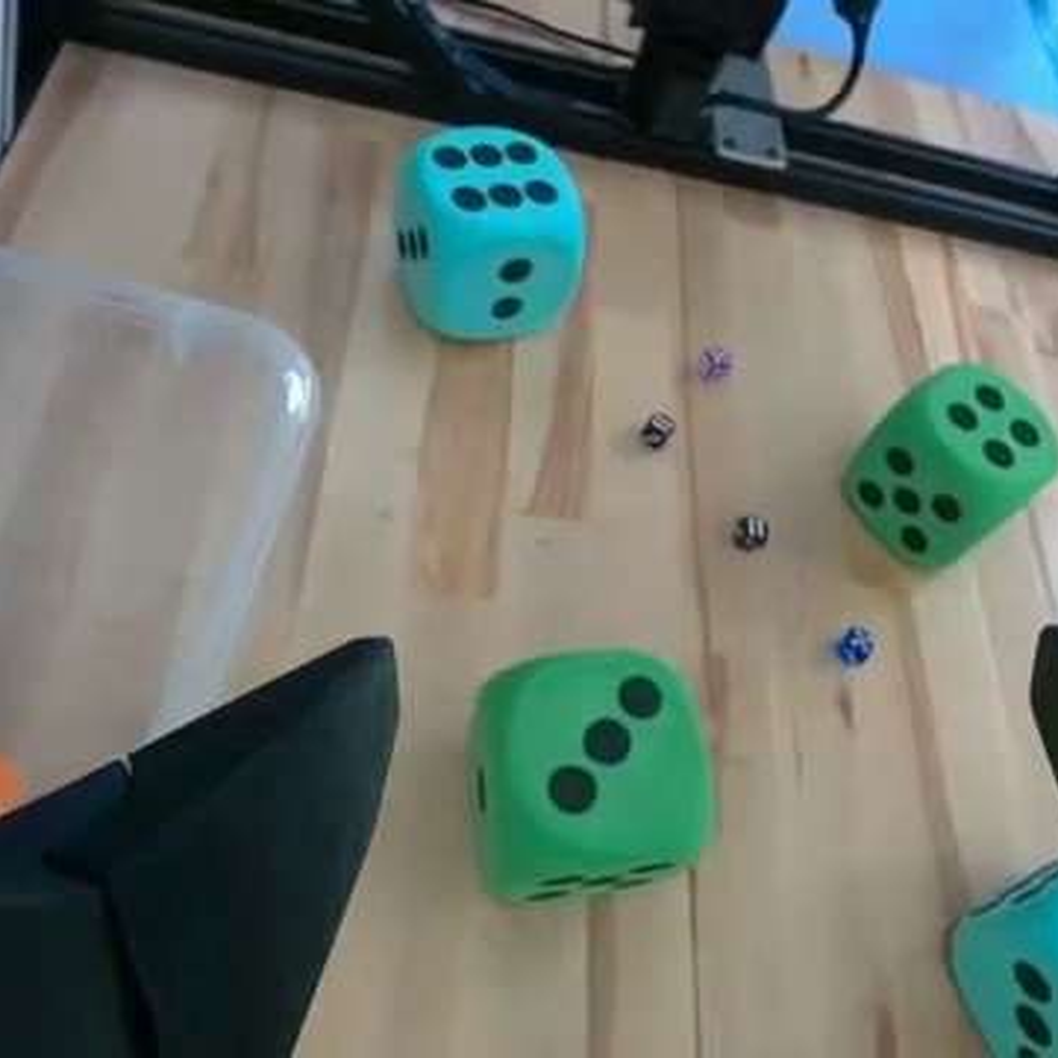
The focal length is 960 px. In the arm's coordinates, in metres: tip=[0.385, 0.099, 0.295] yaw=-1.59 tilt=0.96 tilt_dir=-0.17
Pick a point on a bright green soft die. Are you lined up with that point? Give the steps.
Bright green soft die: pixel (589, 753)
Going straight down, the gripper lands at: (500, 1011)
Offset right in the image ≈ 0.018 m
Offset up in the image ≈ 0.074 m
Image right, in the arm's axes = (cos(yaw), sin(yaw)) = (cos(-1.59), sin(-1.59)) = (-0.019, -1.000)
Image up, in the arm's axes = (-sin(yaw), cos(yaw)) = (1.000, -0.019)
Move = offset right × image right + offset up × image up = 0.018 × (-0.019, -1.000) + 0.074 × (1.000, -0.019) = (0.074, -0.019) m
Target = tip + move = (0.385, 0.099) + (0.074, -0.019) = (0.459, 0.080) m
Length of the move = √(0.074² + (-0.019)²) = 0.076 m
Lined up (within 0.02 m)? 0.076 ≥ 0.02, so no
